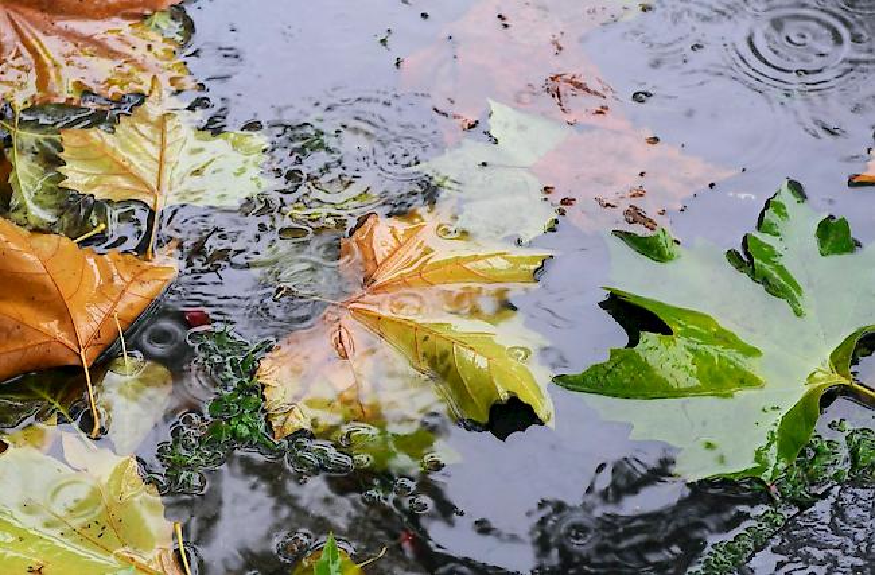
Please check if the green maple leaf at (x=737, y=338)'s width goes beyond 0.07 meters. True or false?
true

How much distance separates the camera from the maple leaf stem at (x=90, y=395)?
0.721 meters

What is the longest dimension of the maple leaf stem at (x=90, y=395)?
0.046 meters

For my lab report, what is the width of the maple leaf stem at (x=90, y=395)?
0.003 meters

What's the depth to the brown maple leaf at (x=409, y=334)?
0.733 meters

From this vantage point, how far off is the green maple leaf at (x=737, y=338)?
0.709 meters

